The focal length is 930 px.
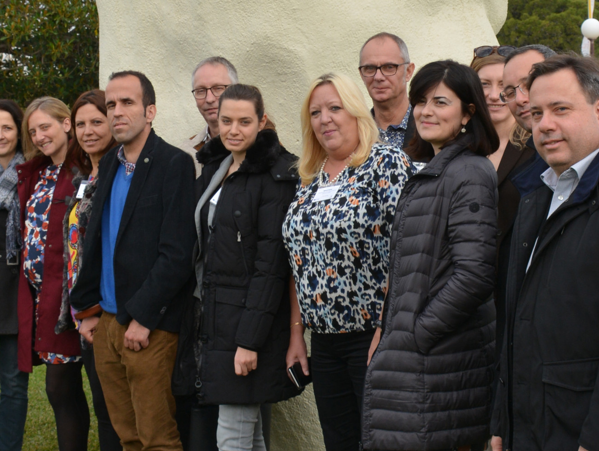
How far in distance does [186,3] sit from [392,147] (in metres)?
2.11

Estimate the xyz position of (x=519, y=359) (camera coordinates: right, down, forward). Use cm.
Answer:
(57, 35, 245)

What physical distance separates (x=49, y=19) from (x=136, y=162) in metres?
10.8

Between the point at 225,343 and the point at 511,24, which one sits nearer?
the point at 225,343

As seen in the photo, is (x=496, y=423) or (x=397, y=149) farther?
(x=397, y=149)

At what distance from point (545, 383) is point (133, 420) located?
7.02 ft

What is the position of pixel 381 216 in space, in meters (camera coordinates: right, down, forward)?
(0.28, -0.03, 3.19)

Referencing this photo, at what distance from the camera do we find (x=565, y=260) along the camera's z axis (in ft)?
7.67

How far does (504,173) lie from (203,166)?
1.41 meters

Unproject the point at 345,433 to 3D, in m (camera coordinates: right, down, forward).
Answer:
(0.17, 0.77, 3.52)

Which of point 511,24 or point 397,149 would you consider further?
point 511,24

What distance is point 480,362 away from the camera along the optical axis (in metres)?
2.83

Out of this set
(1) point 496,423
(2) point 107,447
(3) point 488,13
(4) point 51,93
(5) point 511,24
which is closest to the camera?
(1) point 496,423

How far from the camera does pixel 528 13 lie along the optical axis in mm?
36816

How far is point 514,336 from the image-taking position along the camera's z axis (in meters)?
2.47

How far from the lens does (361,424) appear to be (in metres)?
3.30

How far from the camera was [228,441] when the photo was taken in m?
3.60

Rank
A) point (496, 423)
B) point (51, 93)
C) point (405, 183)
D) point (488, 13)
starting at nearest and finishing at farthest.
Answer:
point (496, 423) → point (405, 183) → point (488, 13) → point (51, 93)

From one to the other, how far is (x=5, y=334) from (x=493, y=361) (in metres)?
2.58

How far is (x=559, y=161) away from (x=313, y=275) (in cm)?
116

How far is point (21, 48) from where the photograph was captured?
14.4 metres

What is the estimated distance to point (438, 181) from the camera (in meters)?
2.84

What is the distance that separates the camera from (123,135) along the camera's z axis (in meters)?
3.86
